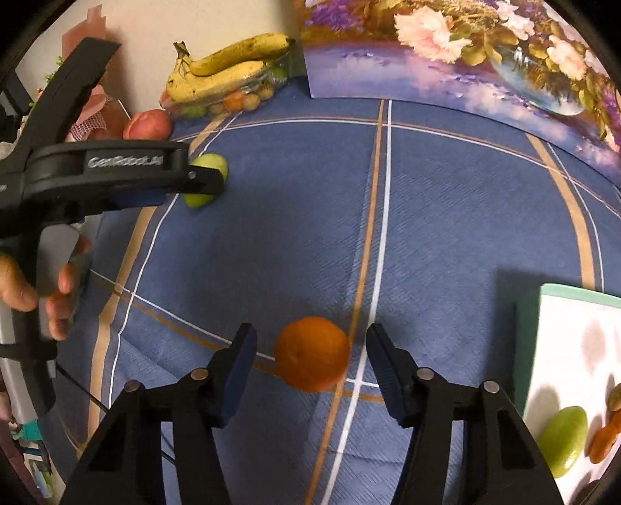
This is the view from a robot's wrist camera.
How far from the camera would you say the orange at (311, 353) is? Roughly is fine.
about 4in
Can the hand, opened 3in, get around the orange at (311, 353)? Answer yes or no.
yes
